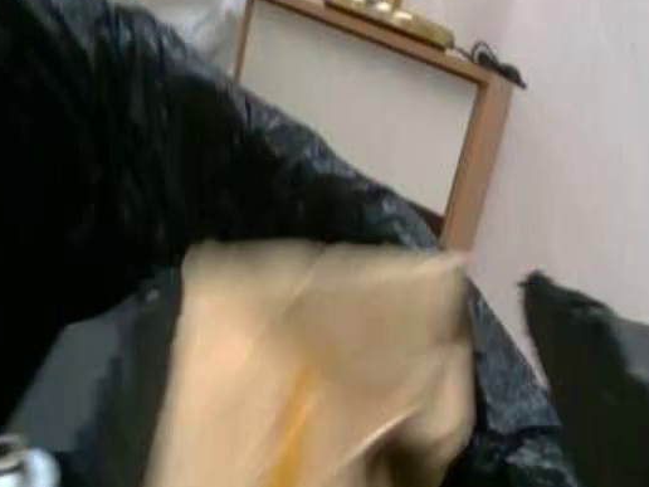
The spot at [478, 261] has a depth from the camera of 47.8 inches.
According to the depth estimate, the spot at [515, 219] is 46.9 inches from the camera.
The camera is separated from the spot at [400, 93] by 35.9 inches.
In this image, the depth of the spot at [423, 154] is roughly 35.9 inches.
